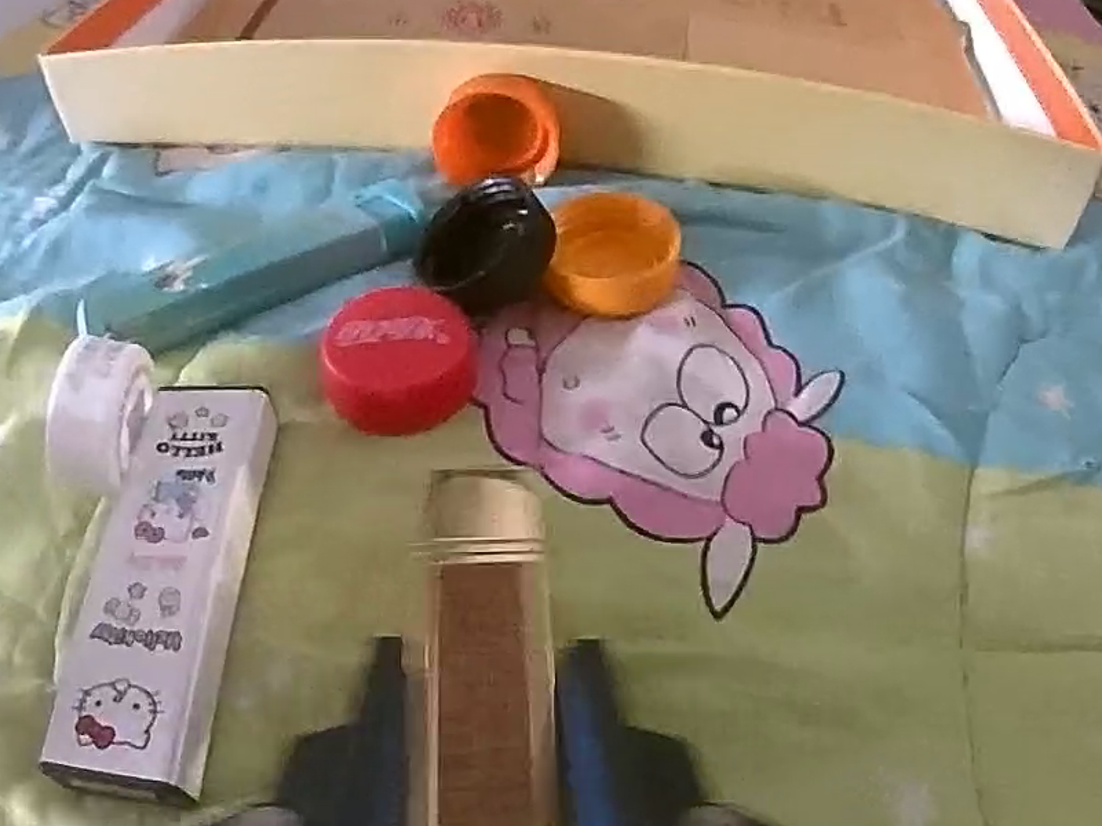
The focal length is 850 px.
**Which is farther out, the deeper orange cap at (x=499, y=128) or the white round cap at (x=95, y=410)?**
It's the deeper orange cap.

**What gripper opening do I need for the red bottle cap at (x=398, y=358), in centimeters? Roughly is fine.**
Just about 3 centimeters.

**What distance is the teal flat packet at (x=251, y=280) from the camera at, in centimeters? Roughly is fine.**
The depth is 17 centimeters.

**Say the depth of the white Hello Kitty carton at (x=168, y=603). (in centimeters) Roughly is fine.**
Maybe 13 centimeters.

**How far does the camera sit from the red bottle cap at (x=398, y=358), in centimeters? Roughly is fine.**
Close to 16 centimeters.

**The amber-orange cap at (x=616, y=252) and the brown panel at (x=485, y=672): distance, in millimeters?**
Approximately 98 millimeters.

